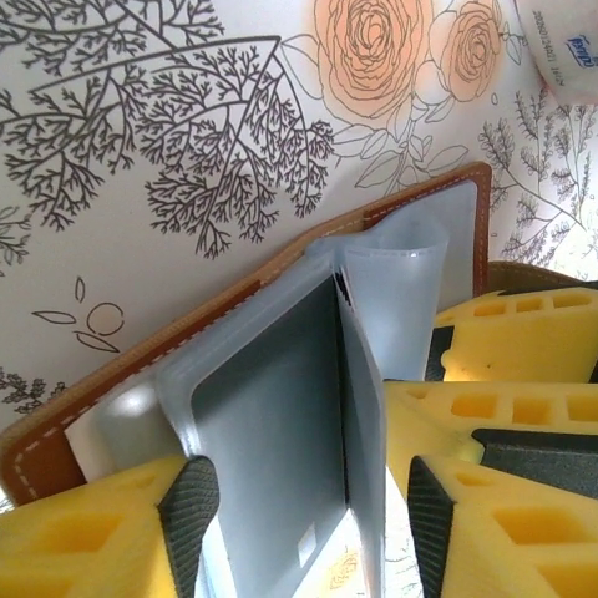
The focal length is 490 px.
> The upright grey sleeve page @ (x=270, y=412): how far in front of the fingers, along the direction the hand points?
Still 0.7 inches.
